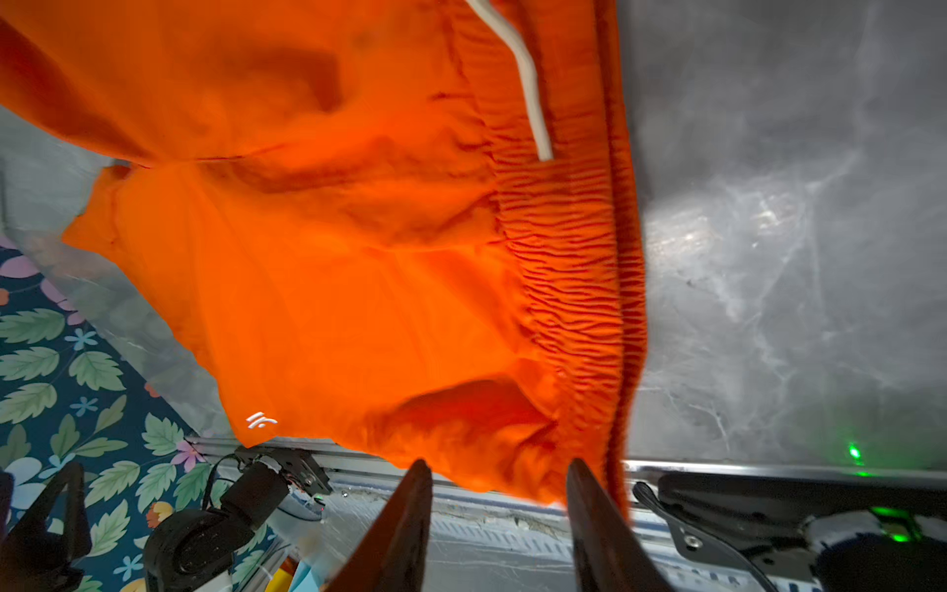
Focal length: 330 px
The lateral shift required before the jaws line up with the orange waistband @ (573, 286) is 0.035 m to the right.
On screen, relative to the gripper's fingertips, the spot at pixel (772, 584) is lower.
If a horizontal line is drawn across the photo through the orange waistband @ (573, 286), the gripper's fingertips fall below it.
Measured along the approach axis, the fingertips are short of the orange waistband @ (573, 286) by 0.061 m.
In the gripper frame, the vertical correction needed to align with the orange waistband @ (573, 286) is 0.026 m up.
